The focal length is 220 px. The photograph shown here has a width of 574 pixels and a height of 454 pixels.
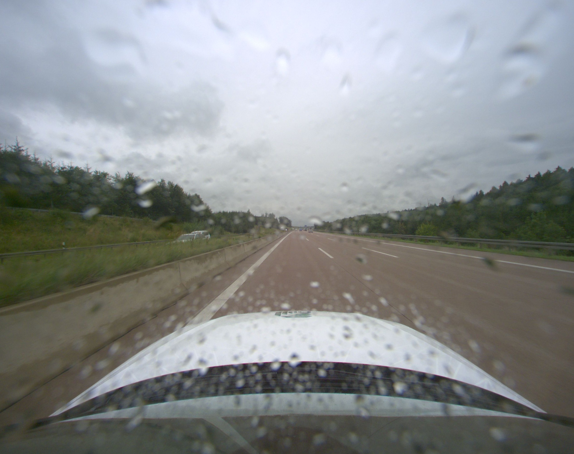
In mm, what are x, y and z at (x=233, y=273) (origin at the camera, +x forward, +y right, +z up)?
(7744, -1869, -1606)

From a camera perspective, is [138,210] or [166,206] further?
[166,206]

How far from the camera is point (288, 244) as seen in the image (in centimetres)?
2157

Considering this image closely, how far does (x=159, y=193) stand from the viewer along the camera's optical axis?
62899 millimetres

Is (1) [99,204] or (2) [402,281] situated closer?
(2) [402,281]

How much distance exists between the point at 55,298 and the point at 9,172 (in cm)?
4978

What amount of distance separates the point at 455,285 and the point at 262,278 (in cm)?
530

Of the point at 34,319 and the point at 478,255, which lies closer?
the point at 34,319

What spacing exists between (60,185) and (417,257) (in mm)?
54875

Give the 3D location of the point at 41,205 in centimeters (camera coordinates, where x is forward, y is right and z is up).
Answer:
(3595, -3939, 345)

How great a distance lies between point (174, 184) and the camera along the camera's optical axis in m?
69.8

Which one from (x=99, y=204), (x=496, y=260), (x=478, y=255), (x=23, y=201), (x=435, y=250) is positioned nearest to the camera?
(x=496, y=260)

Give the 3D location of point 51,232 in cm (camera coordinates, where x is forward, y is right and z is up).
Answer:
(2676, -2819, -62)

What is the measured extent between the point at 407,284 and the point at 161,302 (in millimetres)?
5886

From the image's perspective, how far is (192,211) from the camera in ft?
253

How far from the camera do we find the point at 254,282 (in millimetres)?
6287

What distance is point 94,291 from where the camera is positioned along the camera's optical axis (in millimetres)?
3044

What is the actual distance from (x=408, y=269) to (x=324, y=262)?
11.1 feet

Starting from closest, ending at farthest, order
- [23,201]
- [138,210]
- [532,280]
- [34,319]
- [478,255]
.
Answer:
[34,319]
[532,280]
[478,255]
[23,201]
[138,210]

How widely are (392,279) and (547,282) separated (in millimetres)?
4027

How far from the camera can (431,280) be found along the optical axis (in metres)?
6.30

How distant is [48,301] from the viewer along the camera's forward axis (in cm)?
251

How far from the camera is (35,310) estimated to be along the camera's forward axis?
2362 millimetres
